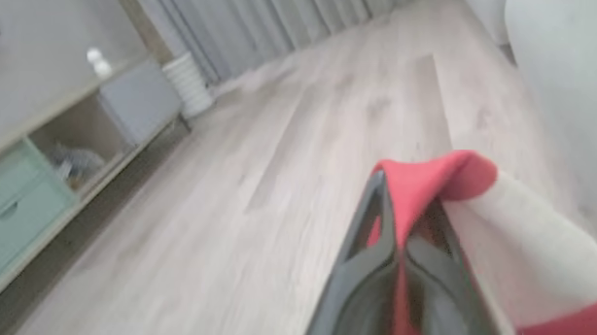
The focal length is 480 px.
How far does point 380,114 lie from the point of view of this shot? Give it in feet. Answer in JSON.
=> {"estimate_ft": 5.9}
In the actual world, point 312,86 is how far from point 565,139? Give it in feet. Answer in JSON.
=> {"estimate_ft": 5.9}
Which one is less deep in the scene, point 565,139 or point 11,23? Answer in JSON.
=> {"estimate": "point 565,139"}
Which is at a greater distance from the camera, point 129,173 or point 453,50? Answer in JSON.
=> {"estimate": "point 129,173"}
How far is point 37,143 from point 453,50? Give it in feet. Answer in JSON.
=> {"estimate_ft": 6.3}
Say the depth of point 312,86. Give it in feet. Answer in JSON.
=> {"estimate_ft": 8.3}
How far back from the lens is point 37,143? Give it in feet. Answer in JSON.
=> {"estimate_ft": 7.9}
